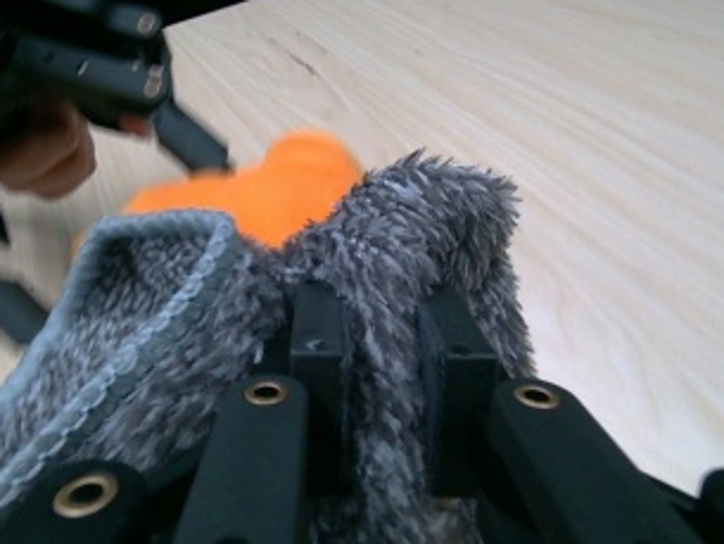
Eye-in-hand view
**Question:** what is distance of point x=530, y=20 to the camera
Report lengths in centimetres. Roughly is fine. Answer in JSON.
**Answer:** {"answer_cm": 44}

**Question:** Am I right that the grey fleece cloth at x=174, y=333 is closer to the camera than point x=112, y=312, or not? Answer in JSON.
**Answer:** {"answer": true}

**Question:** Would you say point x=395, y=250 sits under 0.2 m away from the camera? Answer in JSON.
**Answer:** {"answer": true}

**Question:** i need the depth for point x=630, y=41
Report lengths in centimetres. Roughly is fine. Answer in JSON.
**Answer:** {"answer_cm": 40}

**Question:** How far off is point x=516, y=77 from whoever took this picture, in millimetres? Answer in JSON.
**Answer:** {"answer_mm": 373}

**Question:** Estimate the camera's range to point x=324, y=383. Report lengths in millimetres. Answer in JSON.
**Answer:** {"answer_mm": 71}

